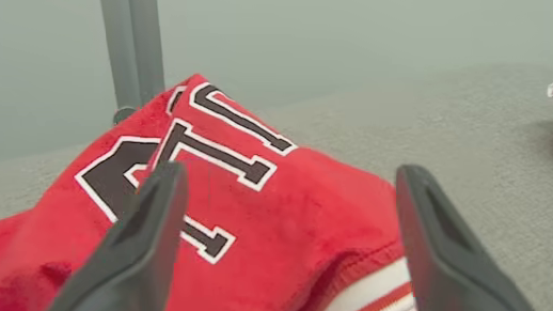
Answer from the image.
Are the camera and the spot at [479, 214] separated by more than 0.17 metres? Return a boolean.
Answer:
true
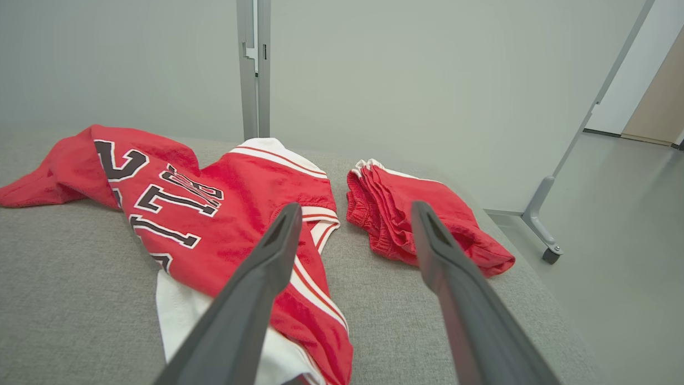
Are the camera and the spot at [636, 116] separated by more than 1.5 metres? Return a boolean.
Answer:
true
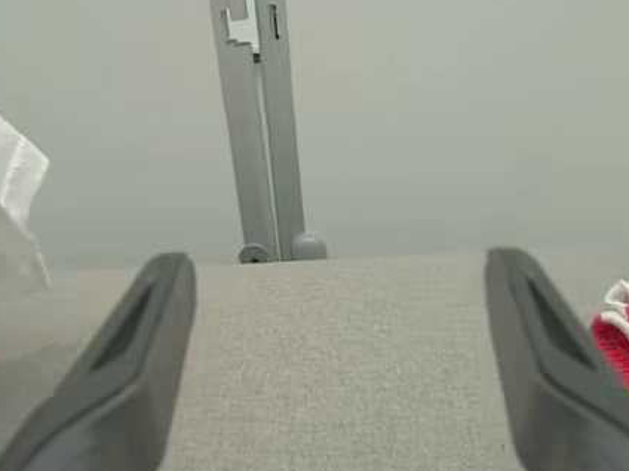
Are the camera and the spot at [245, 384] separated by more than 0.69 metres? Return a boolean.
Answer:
false
